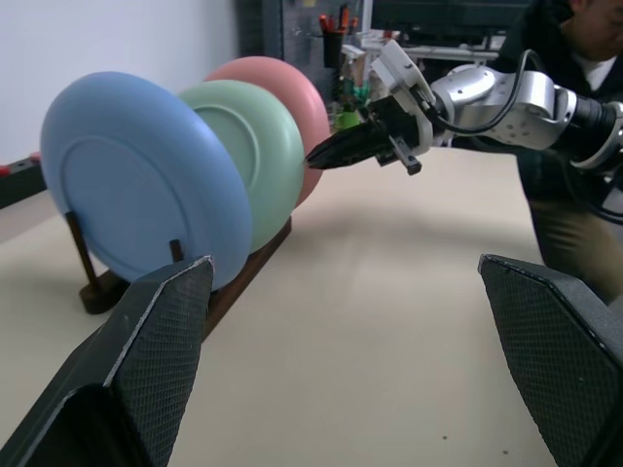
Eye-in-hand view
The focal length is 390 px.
Does the surface at (x=391, y=302) or the surface at (x=529, y=18) sit farther from the camera?
Answer:
the surface at (x=529, y=18)
which of the person seen at (x=574, y=59) and the surface at (x=350, y=152) does the camera see from farther away
Answer:
the person seen at (x=574, y=59)
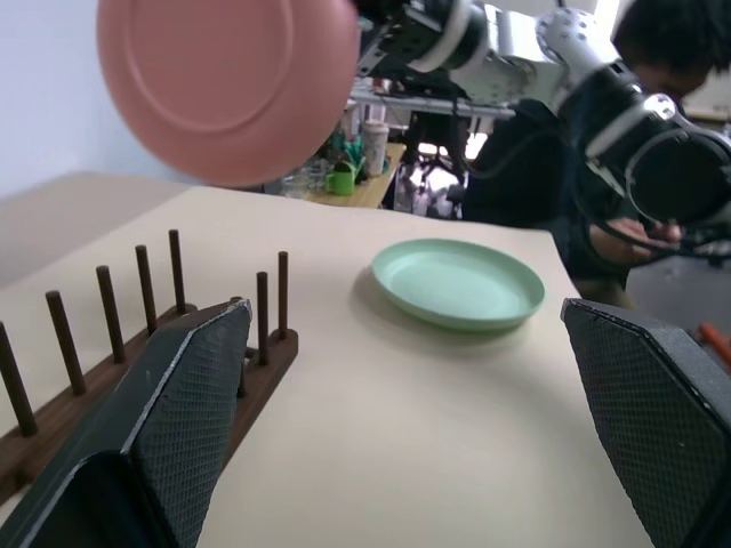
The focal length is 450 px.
Does the surface at (x=450, y=275) or the surface at (x=165, y=451) sit farther from the camera?
Answer:
the surface at (x=450, y=275)
which of the surface at (x=545, y=280) and the surface at (x=235, y=474) does the camera see from farther away
Answer:
the surface at (x=545, y=280)
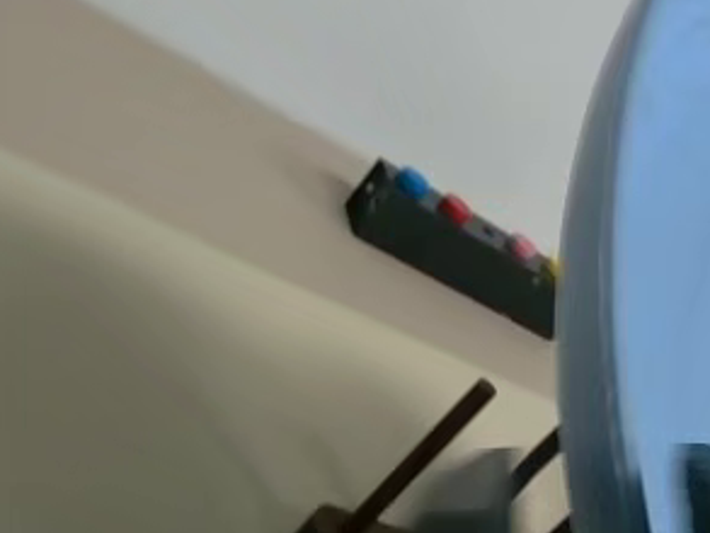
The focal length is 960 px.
Does the surface at (x=580, y=277) or the surface at (x=461, y=233) sit farther from the camera?
Answer:
the surface at (x=461, y=233)
which of the surface at (x=355, y=238) and the surface at (x=623, y=102) does the camera see from farther away
Answer:
the surface at (x=355, y=238)
